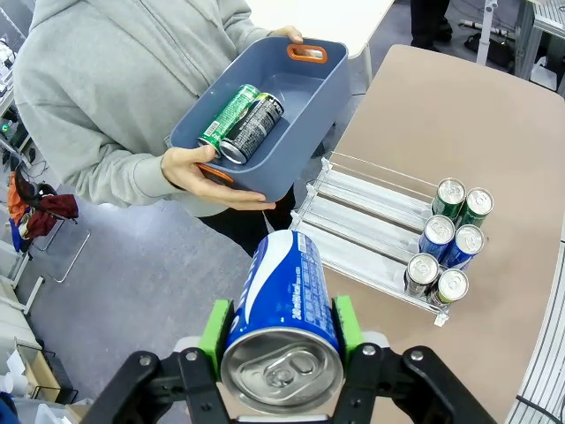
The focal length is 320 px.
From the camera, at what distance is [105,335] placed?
170.3 cm

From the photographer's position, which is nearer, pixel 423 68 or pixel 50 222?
pixel 423 68

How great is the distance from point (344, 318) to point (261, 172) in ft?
1.00

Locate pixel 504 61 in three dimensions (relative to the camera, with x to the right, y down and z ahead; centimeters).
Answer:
(163.9, -113.5, 175.7)

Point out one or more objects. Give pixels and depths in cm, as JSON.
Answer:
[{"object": "white swoosh", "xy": [267, 268], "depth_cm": 15.3}]

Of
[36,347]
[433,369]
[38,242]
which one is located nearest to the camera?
[433,369]

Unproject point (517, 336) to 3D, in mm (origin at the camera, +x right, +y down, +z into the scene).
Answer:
(460, 240, 471)

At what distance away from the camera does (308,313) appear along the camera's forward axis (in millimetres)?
120

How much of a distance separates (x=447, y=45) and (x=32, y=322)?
4031 mm

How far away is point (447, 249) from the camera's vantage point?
1.637ft

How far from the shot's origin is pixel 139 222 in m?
2.02

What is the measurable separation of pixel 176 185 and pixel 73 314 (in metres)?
2.06

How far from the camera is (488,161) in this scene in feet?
2.11

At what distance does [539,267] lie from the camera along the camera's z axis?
0.51 m

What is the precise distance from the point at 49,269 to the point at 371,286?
2.60 meters

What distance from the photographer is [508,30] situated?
6.316 ft

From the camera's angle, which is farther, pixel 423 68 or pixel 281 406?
pixel 423 68

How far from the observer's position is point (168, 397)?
3.84 inches
